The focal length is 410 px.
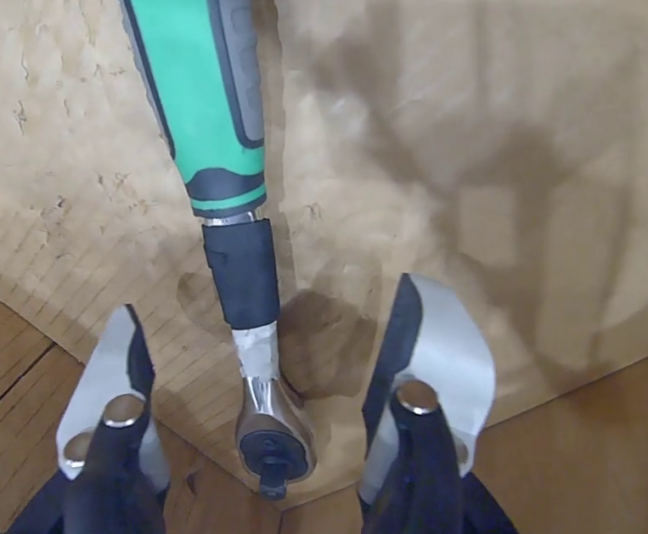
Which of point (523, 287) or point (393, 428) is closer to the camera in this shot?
point (393, 428)

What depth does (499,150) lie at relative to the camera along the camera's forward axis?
0.126 meters

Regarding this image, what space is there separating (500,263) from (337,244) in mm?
56

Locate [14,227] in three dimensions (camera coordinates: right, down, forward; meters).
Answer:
(-0.122, -0.015, 0.149)

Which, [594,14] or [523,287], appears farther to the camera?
[523,287]

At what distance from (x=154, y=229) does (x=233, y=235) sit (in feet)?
0.155

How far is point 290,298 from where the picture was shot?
156 mm

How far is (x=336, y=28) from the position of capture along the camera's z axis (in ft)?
0.362

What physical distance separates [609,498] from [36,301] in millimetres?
233

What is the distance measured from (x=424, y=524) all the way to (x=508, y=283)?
103 mm

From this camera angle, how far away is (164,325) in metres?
0.168

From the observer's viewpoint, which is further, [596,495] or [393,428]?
[596,495]

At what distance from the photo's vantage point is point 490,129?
0.123 metres

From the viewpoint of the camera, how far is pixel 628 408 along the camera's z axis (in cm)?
15.7

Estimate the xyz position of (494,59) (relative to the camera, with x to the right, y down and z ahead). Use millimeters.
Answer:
(45, -55, 113)

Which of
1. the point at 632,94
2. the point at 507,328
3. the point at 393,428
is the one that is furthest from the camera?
the point at 507,328

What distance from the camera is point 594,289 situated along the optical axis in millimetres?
149

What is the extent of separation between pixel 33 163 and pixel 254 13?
9.3 cm

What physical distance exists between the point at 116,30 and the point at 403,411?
0.126 m

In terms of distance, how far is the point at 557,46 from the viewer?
0.111m

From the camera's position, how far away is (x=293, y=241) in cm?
14.3

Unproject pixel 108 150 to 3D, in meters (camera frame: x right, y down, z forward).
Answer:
(-0.072, -0.038, 0.131)

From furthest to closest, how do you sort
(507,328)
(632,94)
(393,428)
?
(507,328), (632,94), (393,428)
